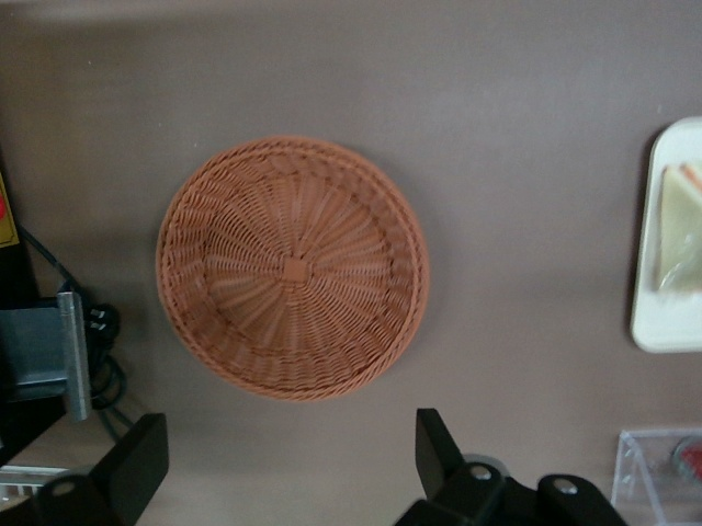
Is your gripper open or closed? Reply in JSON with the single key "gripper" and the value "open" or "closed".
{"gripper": "open"}
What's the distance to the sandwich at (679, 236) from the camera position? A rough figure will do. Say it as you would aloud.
Nineteen inches.
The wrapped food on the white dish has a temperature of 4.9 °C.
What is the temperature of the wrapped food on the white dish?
4.9 °C
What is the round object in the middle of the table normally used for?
Holding or serving food
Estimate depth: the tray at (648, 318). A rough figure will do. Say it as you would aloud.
Twenty inches.
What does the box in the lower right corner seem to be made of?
Clear plastic
